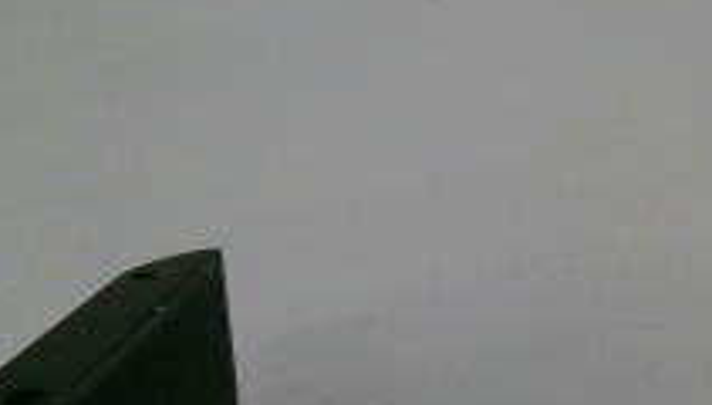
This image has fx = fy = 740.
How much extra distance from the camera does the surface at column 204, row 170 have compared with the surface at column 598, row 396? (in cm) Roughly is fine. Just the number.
4
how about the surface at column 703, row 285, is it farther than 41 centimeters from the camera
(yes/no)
no
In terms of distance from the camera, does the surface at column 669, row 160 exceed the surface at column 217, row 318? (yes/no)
yes
